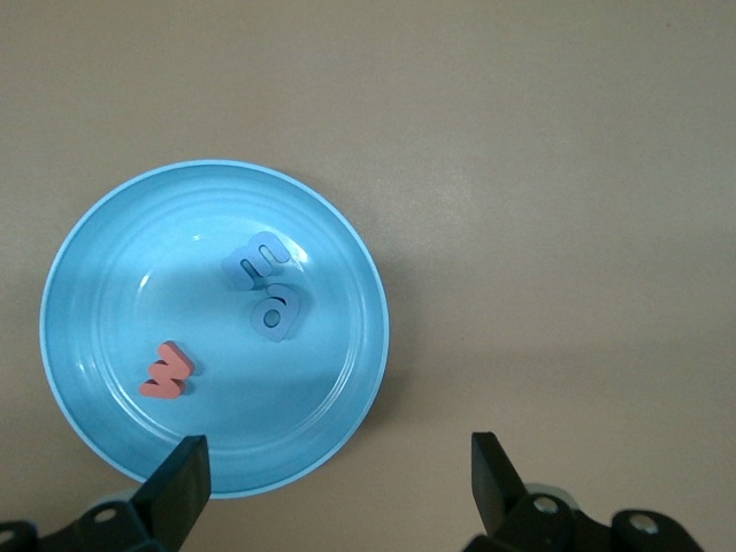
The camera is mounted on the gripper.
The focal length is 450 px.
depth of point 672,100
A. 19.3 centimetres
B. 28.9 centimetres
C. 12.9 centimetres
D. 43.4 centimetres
B
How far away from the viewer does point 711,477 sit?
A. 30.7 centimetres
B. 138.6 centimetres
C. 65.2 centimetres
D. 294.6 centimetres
A
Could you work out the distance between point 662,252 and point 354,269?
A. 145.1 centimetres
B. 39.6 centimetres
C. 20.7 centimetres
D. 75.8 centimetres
C
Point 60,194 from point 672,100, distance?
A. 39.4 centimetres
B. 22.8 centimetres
A
